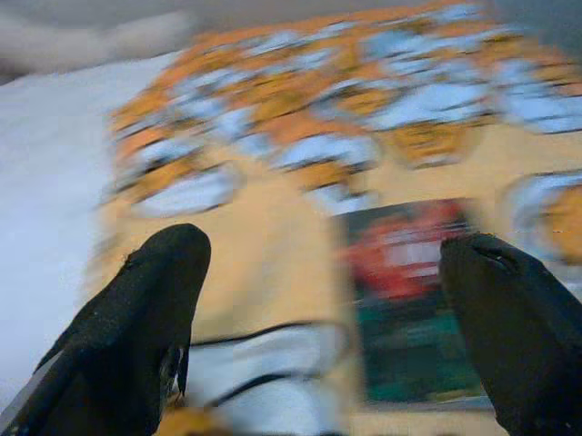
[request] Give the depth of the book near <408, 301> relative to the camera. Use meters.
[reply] 0.322 m
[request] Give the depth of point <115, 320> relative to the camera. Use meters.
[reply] 0.061 m
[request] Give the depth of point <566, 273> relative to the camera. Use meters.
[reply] 0.317 m
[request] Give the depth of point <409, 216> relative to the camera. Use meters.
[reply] 0.397 m
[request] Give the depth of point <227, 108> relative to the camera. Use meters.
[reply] 0.714 m
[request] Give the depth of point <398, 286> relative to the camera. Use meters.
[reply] 0.335 m
